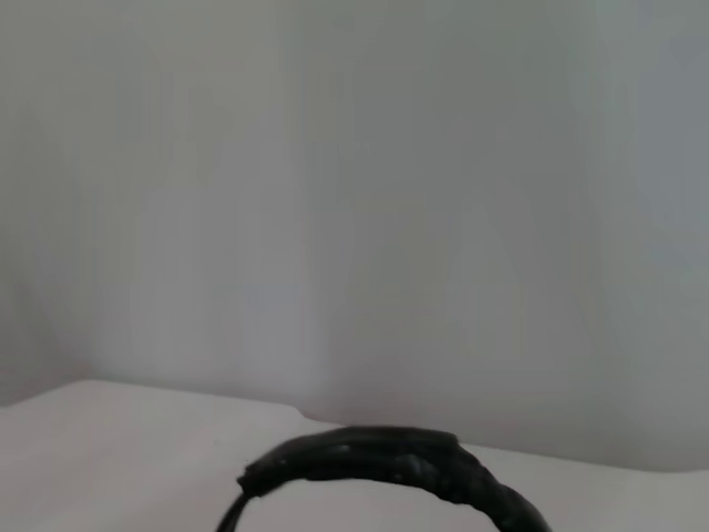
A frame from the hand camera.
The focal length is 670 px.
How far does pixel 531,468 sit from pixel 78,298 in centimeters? I'd say 62.2 cm.
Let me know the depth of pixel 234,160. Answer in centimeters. Somewhere near 63.0 cm.
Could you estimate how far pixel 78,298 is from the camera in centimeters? Depth: 85.6 cm.
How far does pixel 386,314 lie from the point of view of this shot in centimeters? The depth is 58.5 cm.
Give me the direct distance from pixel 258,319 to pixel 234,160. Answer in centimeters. It comes to 16.0 cm.
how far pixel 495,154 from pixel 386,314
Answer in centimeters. 17.2 cm
